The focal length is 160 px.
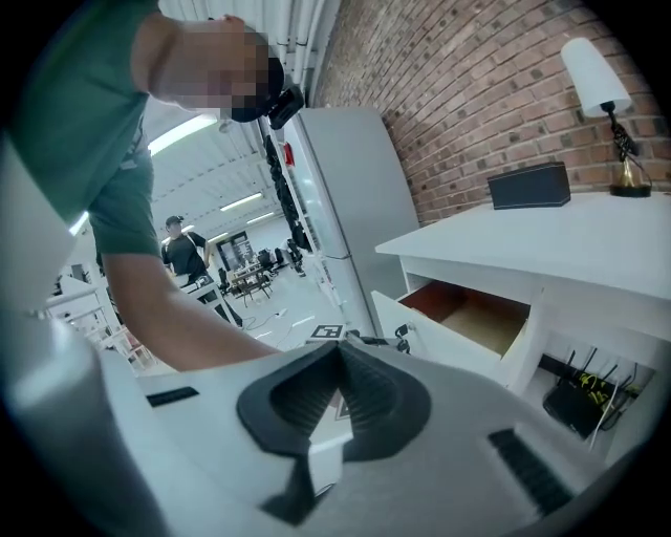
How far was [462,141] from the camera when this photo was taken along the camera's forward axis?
1.556 ft

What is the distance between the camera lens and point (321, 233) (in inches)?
37.91

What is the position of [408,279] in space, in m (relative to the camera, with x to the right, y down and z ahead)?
(0.198, 0.044, 0.423)

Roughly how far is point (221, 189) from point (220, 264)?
6.652 feet

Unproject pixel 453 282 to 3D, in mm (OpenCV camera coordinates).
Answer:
(228, 37, 272)

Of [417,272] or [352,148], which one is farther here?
[352,148]

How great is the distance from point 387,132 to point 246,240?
4.267m

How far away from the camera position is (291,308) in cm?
223.1

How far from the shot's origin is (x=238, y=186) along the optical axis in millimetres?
3507

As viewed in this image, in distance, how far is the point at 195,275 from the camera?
1.546 meters

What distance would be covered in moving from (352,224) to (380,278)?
32.1 centimetres

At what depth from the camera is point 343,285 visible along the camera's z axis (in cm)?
95.6

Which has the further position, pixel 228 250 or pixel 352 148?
pixel 228 250

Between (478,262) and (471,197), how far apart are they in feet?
2.232

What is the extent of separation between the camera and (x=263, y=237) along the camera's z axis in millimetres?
4118

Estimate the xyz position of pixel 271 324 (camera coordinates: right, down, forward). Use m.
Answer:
(-0.898, 0.812, 1.946)

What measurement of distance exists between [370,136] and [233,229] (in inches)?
175.38

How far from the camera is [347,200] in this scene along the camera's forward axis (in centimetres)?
74.3

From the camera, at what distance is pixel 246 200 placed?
383.9 cm

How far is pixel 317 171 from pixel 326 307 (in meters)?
1.581

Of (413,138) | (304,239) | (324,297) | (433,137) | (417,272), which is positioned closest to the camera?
(417,272)

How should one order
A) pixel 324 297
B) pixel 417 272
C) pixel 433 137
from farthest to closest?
pixel 324 297
pixel 433 137
pixel 417 272
